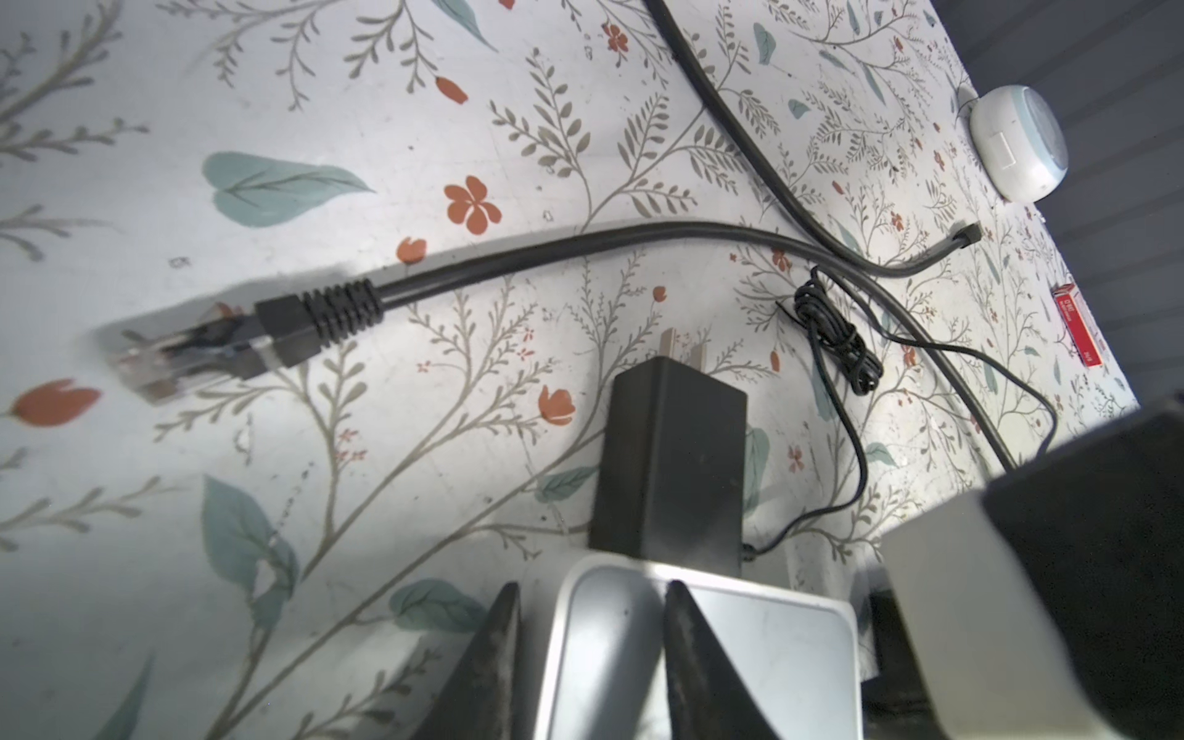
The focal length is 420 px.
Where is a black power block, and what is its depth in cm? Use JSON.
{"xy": [668, 510], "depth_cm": 10.0}
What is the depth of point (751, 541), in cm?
14.5
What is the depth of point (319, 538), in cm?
8.7
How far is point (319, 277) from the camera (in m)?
0.10
